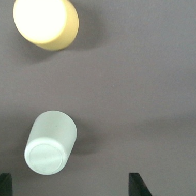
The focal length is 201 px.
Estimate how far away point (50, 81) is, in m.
0.313
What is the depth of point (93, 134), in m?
0.340
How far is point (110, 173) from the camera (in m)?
0.364
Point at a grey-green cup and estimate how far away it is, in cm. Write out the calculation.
Pixel: (50, 142)
Endpoints: (29, 134), (71, 151)
Span in the image = √((71 - 29)² + (151 - 134)²) = 45 px
Real span ≈ 6.1 cm
Distance = focal length × real span / span in the image = 201 × 6.1 / 45 = 27.2 cm
